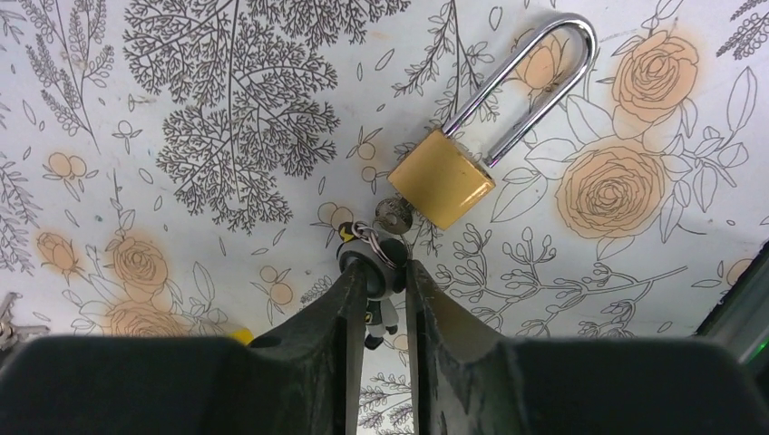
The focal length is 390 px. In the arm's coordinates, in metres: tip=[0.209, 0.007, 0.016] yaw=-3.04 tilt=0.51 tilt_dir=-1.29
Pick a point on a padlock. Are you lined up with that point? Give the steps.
Padlock: pixel (439, 178)
Going straight down, the gripper lands at: (386, 270)
Error right in the image ≈ 0.019 m
Error up in the image ≈ 0.035 m
Image right, in the arm's axes = (cos(yaw), sin(yaw)) = (cos(-3.04), sin(-3.04)) = (-0.995, -0.101)
Image up, in the arm's axes = (-sin(yaw), cos(yaw)) = (0.101, -0.995)
Move = error right * image right + error up * image up = 0.019 * (-0.995, -0.101) + 0.035 * (0.101, -0.995) = (-0.015, -0.037) m
Goal = tip + move = (0.209, 0.007) + (-0.015, -0.037) = (0.194, -0.030) m
Length of the move = sqrt((-0.015)^2 + (-0.037)^2) = 0.040 m
Lined up (within 0.02 m)? 0.040 >= 0.02, so no
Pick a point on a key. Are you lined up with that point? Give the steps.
Key: pixel (394, 210)
Going straight down, the gripper lands at: (386, 270)
Error right in the image ≈ 0.002 m
Error up in the image ≈ 0.018 m
Image right, in the arm's axes = (cos(yaw), sin(yaw)) = (cos(-3.04), sin(-3.04)) = (-0.995, -0.101)
Image up, in the arm's axes = (-sin(yaw), cos(yaw)) = (0.101, -0.995)
Move = error right * image right + error up * image up = 0.002 * (-0.995, -0.101) + 0.018 * (0.101, -0.995) = (0.000, -0.018) m
Goal = tip + move = (0.209, 0.007) + (0.000, -0.018) = (0.209, -0.011) m
Length of the move = sqrt(0.000^2 + (-0.018)^2) = 0.018 m
Lined up (within 0.02 m)? 0.018 < 0.02, so yes
